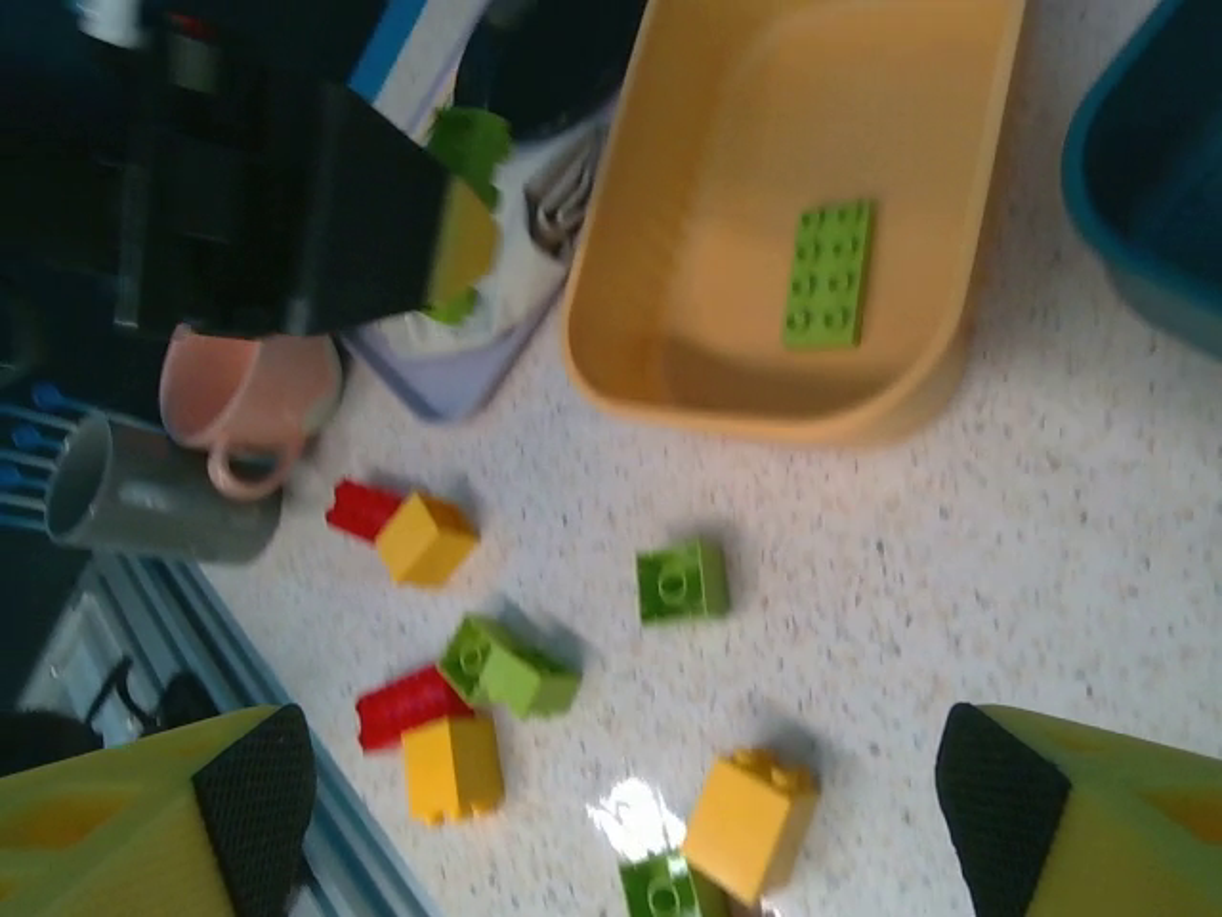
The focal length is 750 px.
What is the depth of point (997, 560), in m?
0.264
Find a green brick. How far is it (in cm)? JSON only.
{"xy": [663, 887], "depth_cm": 27.9}
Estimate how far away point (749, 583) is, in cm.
31.4
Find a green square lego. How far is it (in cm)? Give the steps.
Location: (833, 234)
Endpoints: (790, 270), (866, 279)
Span in pixels = sqrt((866 - 790)^2 + (279 - 270)^2) = 77 px
Actual span ≈ 3.3 cm
Depth = focal length * actual span / span in pixels = 750 * 3.3 / 77 = 32.1 cm
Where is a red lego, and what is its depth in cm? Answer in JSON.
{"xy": [417, 698], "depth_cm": 37.5}
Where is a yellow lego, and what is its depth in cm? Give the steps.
Location: (757, 803)
Endpoints: (697, 803), (799, 846)
Span in pixels = sqrt((799 - 697)^2 + (846 - 803)^2) = 111 px
Actual span ≈ 3.9 cm
Depth = focal length * actual span / span in pixels = 750 * 3.9 / 111 = 26.4 cm
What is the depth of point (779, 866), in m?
0.261
